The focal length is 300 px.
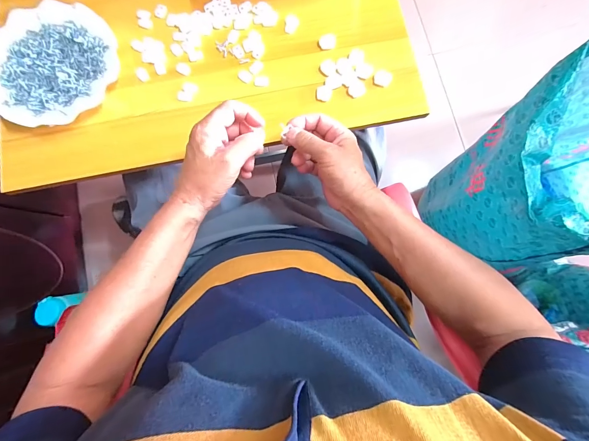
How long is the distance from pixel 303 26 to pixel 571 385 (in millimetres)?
501

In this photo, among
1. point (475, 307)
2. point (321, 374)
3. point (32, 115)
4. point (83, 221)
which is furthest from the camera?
point (83, 221)

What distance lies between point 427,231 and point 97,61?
0.493m

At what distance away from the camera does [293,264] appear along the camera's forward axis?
335 millimetres

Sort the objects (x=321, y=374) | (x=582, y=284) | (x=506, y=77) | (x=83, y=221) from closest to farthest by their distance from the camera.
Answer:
1. (x=321, y=374)
2. (x=582, y=284)
3. (x=83, y=221)
4. (x=506, y=77)

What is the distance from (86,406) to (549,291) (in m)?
0.831

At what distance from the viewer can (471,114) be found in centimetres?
87.7

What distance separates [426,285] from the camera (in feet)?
1.103

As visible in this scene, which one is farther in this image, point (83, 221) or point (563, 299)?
point (83, 221)

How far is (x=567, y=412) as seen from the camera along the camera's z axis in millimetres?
210

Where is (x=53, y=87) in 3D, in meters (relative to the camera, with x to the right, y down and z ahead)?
(-0.332, -0.184, 0.413)

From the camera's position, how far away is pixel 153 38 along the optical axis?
17.08 inches

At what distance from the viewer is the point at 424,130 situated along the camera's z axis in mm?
1020

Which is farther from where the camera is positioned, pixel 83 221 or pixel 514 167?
pixel 83 221

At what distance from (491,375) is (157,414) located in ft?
0.961

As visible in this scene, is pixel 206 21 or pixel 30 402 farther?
pixel 206 21

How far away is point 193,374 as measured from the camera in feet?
0.792

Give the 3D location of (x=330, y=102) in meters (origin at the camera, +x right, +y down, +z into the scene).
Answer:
(0.052, -0.169, 0.416)

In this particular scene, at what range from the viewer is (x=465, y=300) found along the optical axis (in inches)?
12.41

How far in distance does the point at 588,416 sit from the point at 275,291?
0.808 feet

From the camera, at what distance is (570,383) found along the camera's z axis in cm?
22.8

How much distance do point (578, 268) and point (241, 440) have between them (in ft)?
2.732

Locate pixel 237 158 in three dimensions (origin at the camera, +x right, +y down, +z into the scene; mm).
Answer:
(-62, -68, 325)
